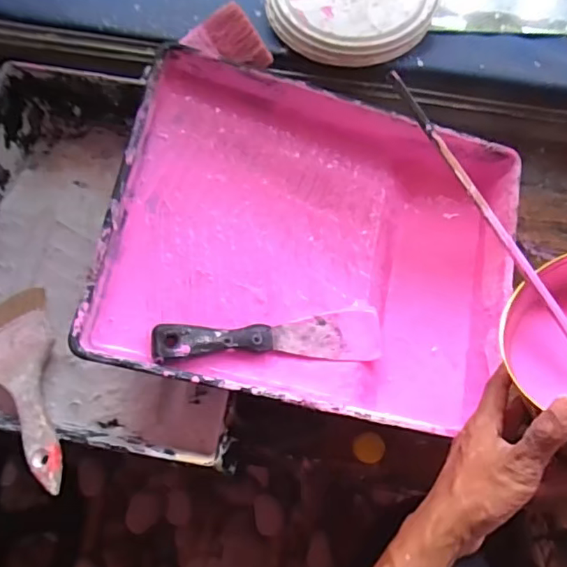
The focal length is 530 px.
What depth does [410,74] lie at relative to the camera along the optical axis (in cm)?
56.4

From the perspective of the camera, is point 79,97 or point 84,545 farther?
point 84,545

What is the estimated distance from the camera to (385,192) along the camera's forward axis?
1.777 feet

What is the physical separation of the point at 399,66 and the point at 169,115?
251mm

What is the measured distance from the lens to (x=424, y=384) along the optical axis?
19.97 inches

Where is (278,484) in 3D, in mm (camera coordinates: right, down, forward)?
(-10, 454, 1201)

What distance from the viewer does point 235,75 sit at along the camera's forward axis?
47.8cm

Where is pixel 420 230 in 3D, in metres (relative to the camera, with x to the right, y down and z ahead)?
(0.140, -0.054, 0.548)

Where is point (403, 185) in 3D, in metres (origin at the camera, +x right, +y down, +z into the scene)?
(0.125, -0.102, 0.552)

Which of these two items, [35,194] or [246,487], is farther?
[246,487]

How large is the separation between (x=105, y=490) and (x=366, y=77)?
109.5cm

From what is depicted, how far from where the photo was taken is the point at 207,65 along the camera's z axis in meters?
0.473

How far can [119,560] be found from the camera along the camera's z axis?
3.945 ft

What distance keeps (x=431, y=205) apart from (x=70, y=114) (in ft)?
1.329

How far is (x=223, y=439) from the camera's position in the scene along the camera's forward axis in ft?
1.448

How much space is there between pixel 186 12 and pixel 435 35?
0.282m

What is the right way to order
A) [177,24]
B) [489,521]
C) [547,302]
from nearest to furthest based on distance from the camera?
[489,521] → [547,302] → [177,24]

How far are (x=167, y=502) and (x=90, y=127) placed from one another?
0.928 meters

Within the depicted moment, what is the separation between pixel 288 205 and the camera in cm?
49.6

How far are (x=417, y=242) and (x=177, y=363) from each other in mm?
273

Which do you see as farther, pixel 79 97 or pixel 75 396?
pixel 79 97

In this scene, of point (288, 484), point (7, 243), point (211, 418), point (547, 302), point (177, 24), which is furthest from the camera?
point (288, 484)

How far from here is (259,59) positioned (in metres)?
0.569
